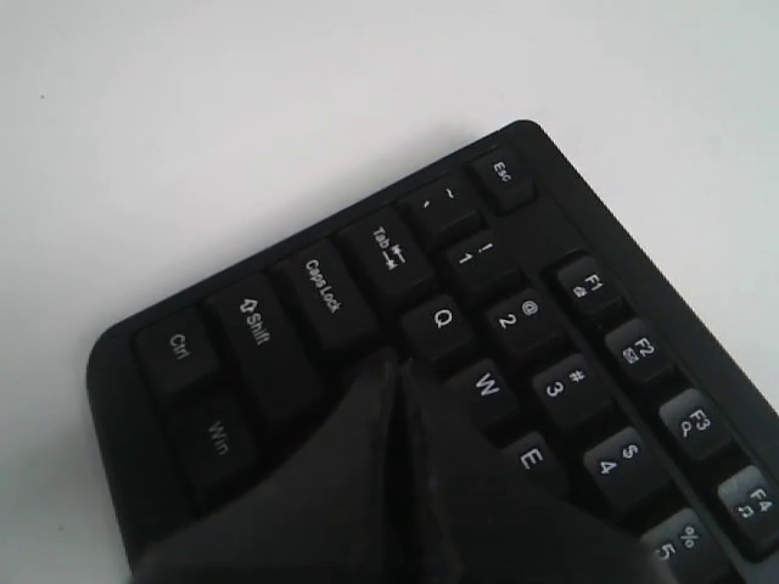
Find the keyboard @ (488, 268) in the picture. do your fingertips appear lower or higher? lower
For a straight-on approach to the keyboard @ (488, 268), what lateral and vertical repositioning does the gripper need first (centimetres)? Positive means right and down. [2.4, -2.1]
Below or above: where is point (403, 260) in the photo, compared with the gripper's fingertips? above
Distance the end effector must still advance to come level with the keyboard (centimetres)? 4.0
